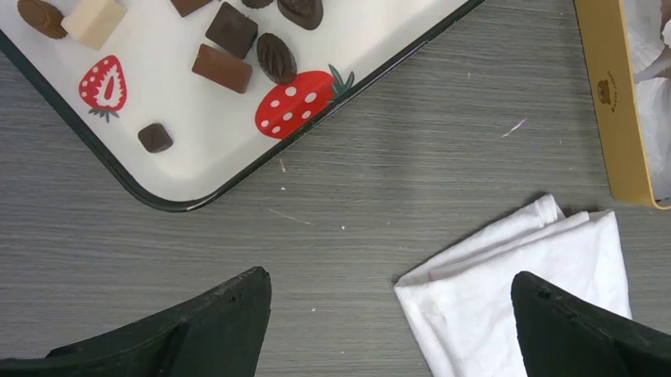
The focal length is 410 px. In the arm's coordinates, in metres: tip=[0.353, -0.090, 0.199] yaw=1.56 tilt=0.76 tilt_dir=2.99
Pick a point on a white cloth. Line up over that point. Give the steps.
White cloth: at (453, 292)
Spot straight below the gripper: (362, 223)
Offset right in the image ≈ 0.070 m
Offset up in the image ≈ -0.052 m
Image right, in the arm's axes = (cos(yaw), sin(yaw)) = (cos(1.56), sin(1.56)) = (0.011, 1.000)
Image up, in the arm's axes = (-sin(yaw), cos(yaw)) = (-1.000, 0.011)
Move = offset right × image right + offset up × image up = 0.070 × (0.011, 1.000) + (-0.052) × (-1.000, 0.011) = (0.053, 0.069) m
Goal = tip + move = (0.353, -0.090) + (0.053, 0.069) = (0.406, -0.021) m
Distance to move = √(0.053² + 0.069²) = 0.087 m
Lined up already (within 0.02 m)? 0.087 ≥ 0.02, so no
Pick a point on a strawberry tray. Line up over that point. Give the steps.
Strawberry tray: at (118, 89)
Spot straight below the gripper: (362, 223)
Offset right in the image ≈ -0.174 m
Offset up in the image ≈ 0.101 m
Image right, in the arm's axes = (cos(yaw), sin(yaw)) = (cos(1.56), sin(1.56)) = (0.011, 1.000)
Image up, in the arm's axes = (-sin(yaw), cos(yaw)) = (-1.000, 0.011)
Move = offset right × image right + offset up × image up = -0.174 × (0.011, 1.000) + 0.101 × (-1.000, 0.011) = (-0.103, -0.173) m
Goal = tip + move = (0.353, -0.090) + (-0.103, -0.173) = (0.250, -0.263) m
Distance to move = √((-0.103)² + (-0.173)²) = 0.201 m
Lined up already (within 0.02 m)? 0.201 ≥ 0.02, so no
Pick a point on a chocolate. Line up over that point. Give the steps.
Chocolate: at (218, 65)
Spot straight below the gripper: (362, 223)
Offset right in the image ≈ -0.100 m
Offset up in the image ≈ 0.114 m
Image right, in the arm's axes = (cos(yaw), sin(yaw)) = (cos(1.56), sin(1.56)) = (0.011, 1.000)
Image up, in the arm's axes = (-sin(yaw), cos(yaw)) = (-1.000, 0.011)
Move = offset right × image right + offset up × image up = -0.100 × (0.011, 1.000) + 0.114 × (-1.000, 0.011) = (-0.115, -0.099) m
Goal = tip + move = (0.353, -0.090) + (-0.115, -0.099) = (0.238, -0.189) m
Distance to move = √((-0.115)² + (-0.099)²) = 0.152 m
Lined up already (within 0.02 m)? 0.152 ≥ 0.02, so no
